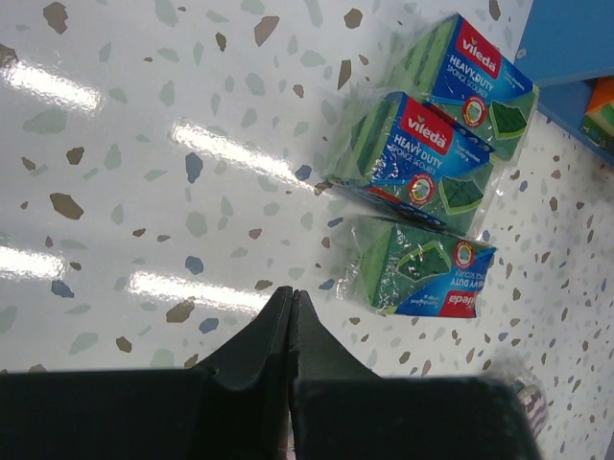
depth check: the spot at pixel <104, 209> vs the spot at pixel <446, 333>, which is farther The spot at pixel <446, 333>
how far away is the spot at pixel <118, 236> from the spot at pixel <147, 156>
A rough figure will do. 2 in
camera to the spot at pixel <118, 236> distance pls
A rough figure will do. 10 in
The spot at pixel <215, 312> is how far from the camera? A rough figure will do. 12 in
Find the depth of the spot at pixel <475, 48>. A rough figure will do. 11 in
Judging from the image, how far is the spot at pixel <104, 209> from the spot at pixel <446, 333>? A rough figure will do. 14 in
